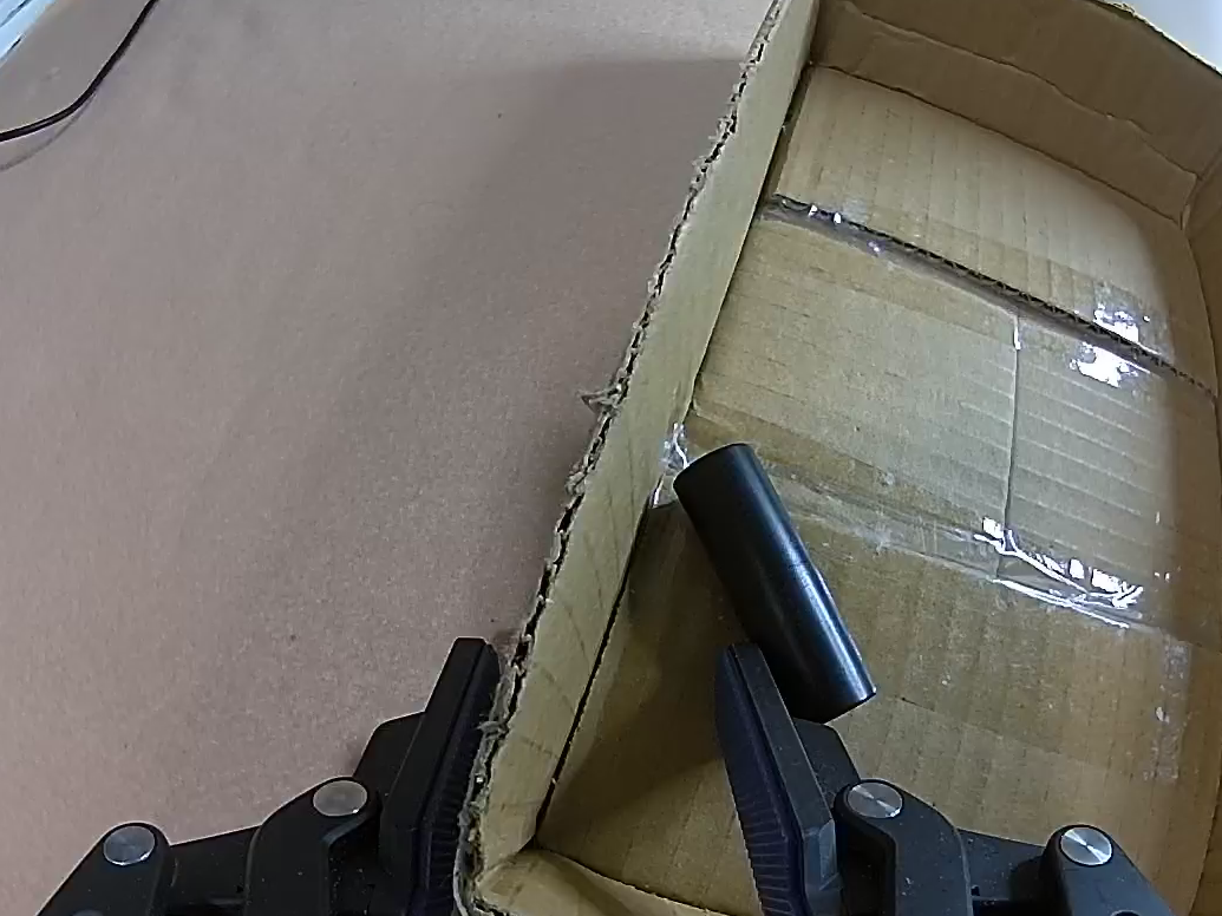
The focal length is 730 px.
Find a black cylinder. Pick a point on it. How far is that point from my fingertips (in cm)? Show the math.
Where the fingertips would meet: pixel (604, 657), depth ≈ 13.1 cm
Black cylinder: pixel (776, 588), depth ≈ 12.2 cm
Forward = object depth − fingertip depth = 12.2 − 13.1 = -0.9 cm
Right of the fingertips ≈ 3.0 cm
Down from the fingertips ≈ -1.4 cm
Straight-line distance = √(forward² + right² + down²) = √((-0.9)² + 3.0² + (-1.4)²) = 3.4 cm
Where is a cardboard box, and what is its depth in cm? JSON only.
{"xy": [1012, 289], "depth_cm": 17.2}
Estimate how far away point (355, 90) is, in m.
0.203
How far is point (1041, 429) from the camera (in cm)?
15.6
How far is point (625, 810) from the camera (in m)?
0.119
